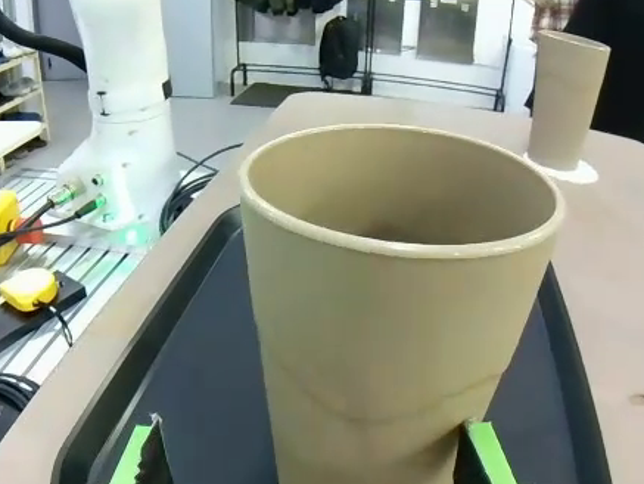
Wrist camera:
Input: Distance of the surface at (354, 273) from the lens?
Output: 0.111 meters
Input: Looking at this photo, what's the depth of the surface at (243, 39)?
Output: 3.951 meters
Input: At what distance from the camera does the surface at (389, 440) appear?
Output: 0.136 meters
